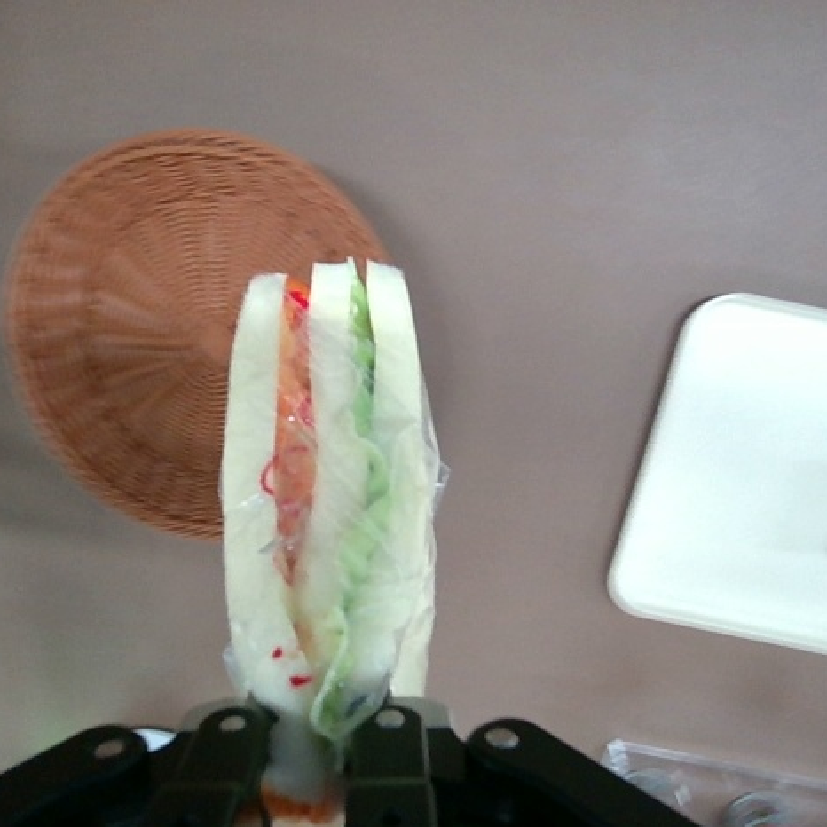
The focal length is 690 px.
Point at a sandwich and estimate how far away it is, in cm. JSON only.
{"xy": [325, 497], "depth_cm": 13.6}
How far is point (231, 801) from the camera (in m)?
0.087
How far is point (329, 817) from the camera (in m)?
0.119
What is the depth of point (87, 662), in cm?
63.6
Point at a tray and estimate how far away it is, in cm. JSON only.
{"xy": [781, 480], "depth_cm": 53.9}
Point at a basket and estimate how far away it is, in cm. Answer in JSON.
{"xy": [135, 320], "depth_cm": 53.3}
